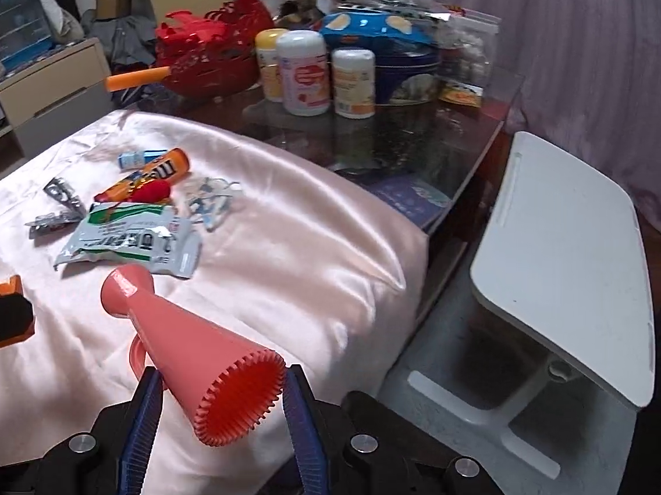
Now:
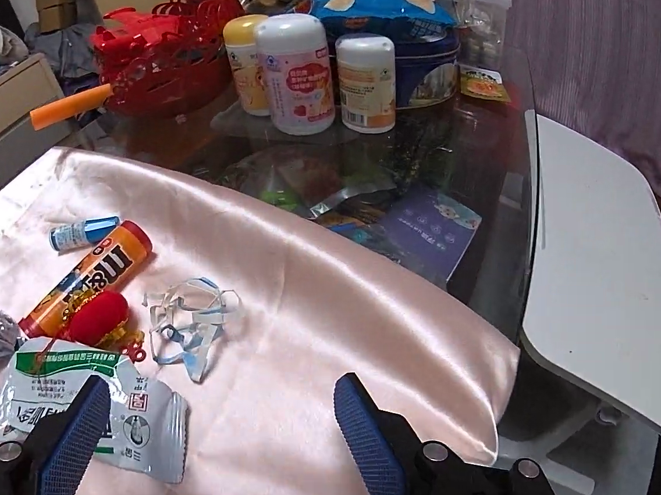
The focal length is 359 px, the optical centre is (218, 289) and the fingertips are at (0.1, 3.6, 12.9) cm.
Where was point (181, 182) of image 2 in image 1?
[214, 131]
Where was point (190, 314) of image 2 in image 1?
[211, 193]
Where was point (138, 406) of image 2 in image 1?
[172, 230]
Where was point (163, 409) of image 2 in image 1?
[187, 235]
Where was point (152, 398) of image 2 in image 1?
[182, 227]
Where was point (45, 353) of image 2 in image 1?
[114, 208]
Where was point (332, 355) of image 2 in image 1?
[297, 220]
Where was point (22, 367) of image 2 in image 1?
[94, 220]
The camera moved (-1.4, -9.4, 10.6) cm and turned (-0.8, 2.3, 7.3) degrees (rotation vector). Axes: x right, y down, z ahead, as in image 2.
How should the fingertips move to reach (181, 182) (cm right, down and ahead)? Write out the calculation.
Match in image 1: (214, 131)
Lens distortion: too large to triangulate
Estimated depth ≈ 24.4 cm
Right of the camera ≈ -2.6 cm
Down from the camera ≈ -7.6 cm
Offset = (right, down, depth) − fingertips = (-2.6, -7.6, 24.4) − (0.1, 3.6, 12.9) = (-2.7, -11.2, 11.5) cm
Between the fingers? no
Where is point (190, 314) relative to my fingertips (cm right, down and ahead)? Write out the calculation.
Match in image 1: (211, 193)
Lens distortion: small
Without the rotation = (211, 193) rotated by (0.8, -2.3, -7.3) degrees = (184, 190)
Parallax in y = 190 − 314 = -124 px
Pixels from centre = 190 − 289 = -99 px
Depth = (focal length × move down − pixels from centre × move ahead) ÷ parallax = (359 × (-9.4) − (-99) × 10.6) ÷ (-124) = (-3374.6 − (-1049.4)) ÷ (-124) = -2325.2 ÷ (-124) = 18.8 cm
Right of the camera = (x − centre x) × depth ÷ focal length = (190 − 218) × 18.8 ÷ 359 = -1.5 cm
Down from the camera = (y − centre y) × depth ÷ focal length = (314 − 289) × 18.8 ÷ 359 = 1.3 cm
Offset = (right, down, depth) − fingertips = (-1.5, 1.3, 18.8) − (0.1, 3.6, 12.9) = (-1.6, -2.3, 5.9) cm
Between the fingers? no
